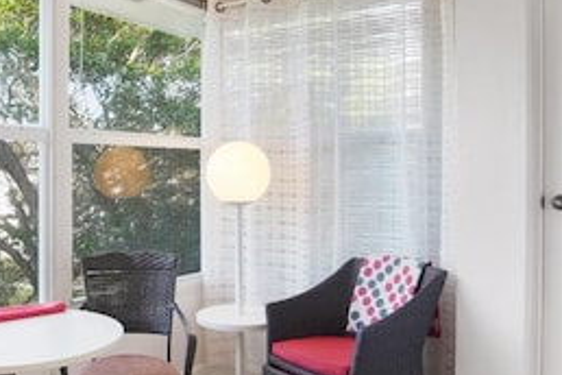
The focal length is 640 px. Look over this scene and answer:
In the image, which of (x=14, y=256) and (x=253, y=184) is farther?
(x=253, y=184)

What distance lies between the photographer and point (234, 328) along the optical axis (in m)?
3.15

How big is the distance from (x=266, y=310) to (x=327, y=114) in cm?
112

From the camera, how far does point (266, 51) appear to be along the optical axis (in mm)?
3723

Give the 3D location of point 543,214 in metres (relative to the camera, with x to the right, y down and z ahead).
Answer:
(1.09, 0.11, 3.13)

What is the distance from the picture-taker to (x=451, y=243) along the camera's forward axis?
3236 millimetres

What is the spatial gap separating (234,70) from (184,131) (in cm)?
47

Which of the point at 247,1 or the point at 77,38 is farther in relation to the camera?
the point at 247,1

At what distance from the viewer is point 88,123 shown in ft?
10.0

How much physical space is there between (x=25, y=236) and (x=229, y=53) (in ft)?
5.78

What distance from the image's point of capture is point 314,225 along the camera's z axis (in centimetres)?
358

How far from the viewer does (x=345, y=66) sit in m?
3.49

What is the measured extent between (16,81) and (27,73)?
0.08 m

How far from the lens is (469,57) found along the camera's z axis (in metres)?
3.09

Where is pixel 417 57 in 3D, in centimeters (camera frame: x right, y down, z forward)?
(62, -64, 334)

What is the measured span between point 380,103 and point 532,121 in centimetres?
69

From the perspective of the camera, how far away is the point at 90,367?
2493 millimetres

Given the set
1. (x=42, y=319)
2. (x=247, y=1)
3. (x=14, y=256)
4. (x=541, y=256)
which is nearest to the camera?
(x=42, y=319)

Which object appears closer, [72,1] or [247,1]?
[72,1]

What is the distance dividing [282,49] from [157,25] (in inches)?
28.3

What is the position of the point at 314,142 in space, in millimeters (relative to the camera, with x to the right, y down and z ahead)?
(152, -244, 3579)

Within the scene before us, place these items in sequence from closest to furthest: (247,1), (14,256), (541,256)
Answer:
1. (14,256)
2. (541,256)
3. (247,1)

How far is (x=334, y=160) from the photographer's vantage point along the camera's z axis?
3.52 metres
